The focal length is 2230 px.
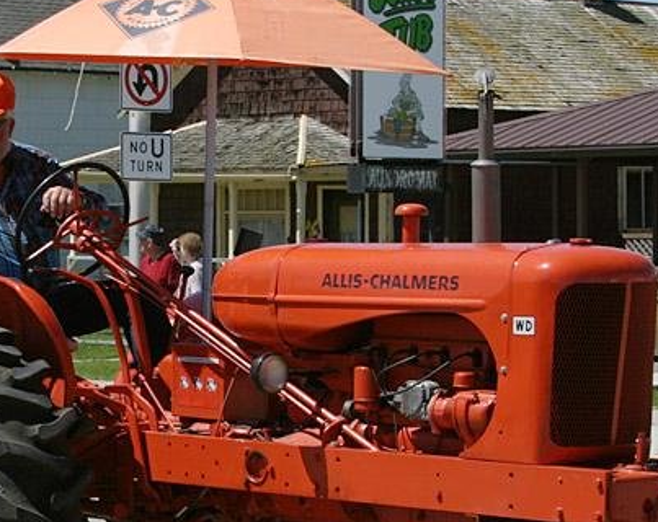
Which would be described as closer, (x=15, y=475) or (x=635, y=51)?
(x=15, y=475)

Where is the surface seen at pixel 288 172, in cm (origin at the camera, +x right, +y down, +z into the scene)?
(-63, -137, 3457)

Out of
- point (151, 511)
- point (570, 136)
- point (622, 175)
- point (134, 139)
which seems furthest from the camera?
point (622, 175)

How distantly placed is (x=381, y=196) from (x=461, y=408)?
29.4m

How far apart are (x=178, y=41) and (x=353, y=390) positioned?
5.76ft

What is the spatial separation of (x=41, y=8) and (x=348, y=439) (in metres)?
35.6

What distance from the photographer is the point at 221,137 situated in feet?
126

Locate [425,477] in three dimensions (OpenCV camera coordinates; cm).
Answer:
(32, 71, 731)

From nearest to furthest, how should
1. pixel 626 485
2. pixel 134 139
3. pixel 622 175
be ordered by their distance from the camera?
pixel 626 485, pixel 134 139, pixel 622 175

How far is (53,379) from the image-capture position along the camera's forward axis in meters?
8.35

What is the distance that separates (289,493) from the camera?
7.69 meters

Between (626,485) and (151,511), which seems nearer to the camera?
(626,485)

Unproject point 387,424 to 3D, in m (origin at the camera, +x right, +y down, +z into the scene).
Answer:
(0.21, 0.57, 7.80)

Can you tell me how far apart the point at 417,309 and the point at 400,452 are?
1.67 feet

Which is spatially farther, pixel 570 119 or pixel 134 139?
pixel 570 119

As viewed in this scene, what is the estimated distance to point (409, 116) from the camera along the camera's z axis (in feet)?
100

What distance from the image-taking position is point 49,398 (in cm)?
807

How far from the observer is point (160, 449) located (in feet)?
26.7

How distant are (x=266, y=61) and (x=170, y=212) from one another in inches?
1249

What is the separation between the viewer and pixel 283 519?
26.8 ft

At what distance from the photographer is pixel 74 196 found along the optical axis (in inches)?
342

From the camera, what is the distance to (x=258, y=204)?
3905 cm

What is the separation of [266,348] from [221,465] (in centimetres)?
51
